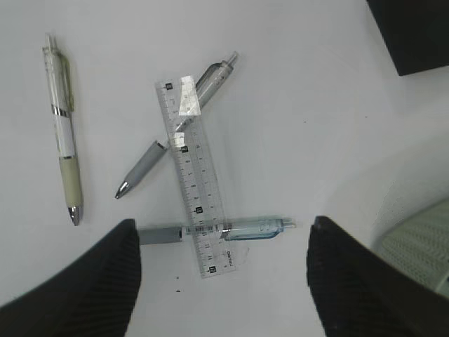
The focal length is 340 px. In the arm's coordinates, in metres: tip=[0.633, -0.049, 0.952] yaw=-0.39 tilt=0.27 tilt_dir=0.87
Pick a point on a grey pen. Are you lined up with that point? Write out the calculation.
Grey pen: at (217, 73)
Going straight down, the gripper lands at: (202, 151)
Offset right in the image ~ 0.014 m
Offset up in the image ~ 0.062 m
Image right, in the arm's axes = (cos(yaw), sin(yaw)) = (cos(-0.39), sin(-0.39)) = (0.925, -0.380)
Image up, in the arm's axes = (-sin(yaw), cos(yaw)) = (0.380, 0.925)
Move = offset right * image right + offset up * image up = 0.014 * (0.925, -0.380) + 0.062 * (0.380, 0.925) = (0.037, 0.052) m
Target = tip + move = (0.633, -0.049) + (0.037, 0.052) = (0.670, 0.003) m
Length of the move = sqrt(0.037**2 + 0.052**2) = 0.064 m
Lined up (within 0.02 m)? 0.064 >= 0.02, so no
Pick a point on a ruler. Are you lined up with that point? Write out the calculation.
Ruler: at (177, 94)
Going straight down, the gripper lands at: (202, 151)
Offset right in the image ~ -0.019 m
Offset up in the image ~ 0.045 m
Image right, in the arm's axes = (cos(yaw), sin(yaw)) = (cos(-0.39), sin(-0.39)) = (0.925, -0.380)
Image up, in the arm's axes = (-sin(yaw), cos(yaw)) = (0.380, 0.925)
Move = offset right * image right + offset up * image up = -0.019 * (0.925, -0.380) + 0.045 * (0.380, 0.925) = (0.000, 0.049) m
Target = tip + move = (0.633, -0.049) + (0.000, 0.049) = (0.633, 0.000) m
Length of the move = sqrt(0.000**2 + 0.049**2) = 0.049 m
Lined up (within 0.02 m)? 0.049 >= 0.02, so no
